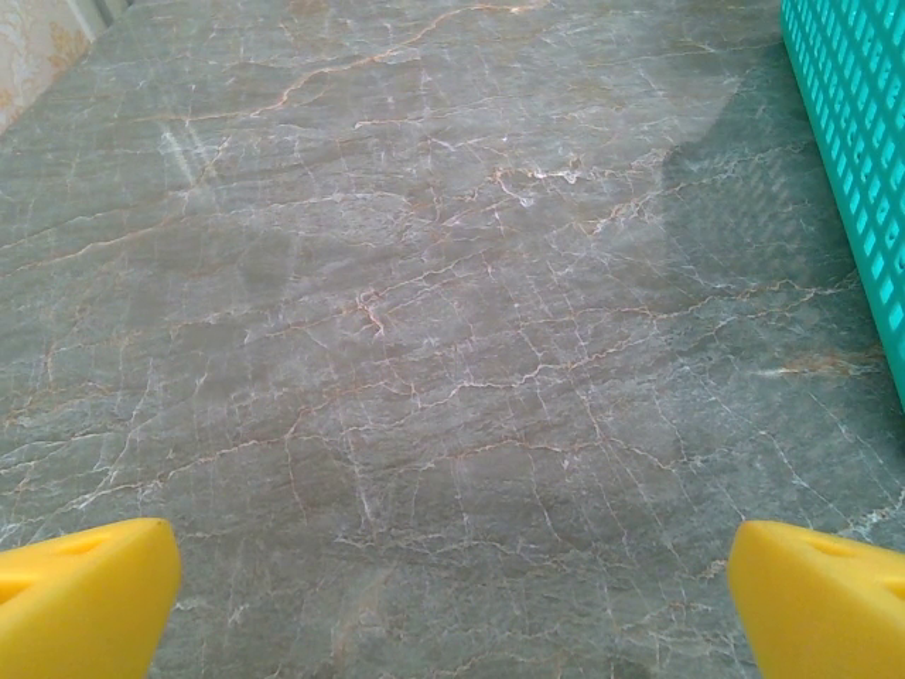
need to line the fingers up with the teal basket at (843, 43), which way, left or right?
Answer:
Right
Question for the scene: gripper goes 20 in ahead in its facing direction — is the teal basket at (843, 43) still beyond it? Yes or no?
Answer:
No
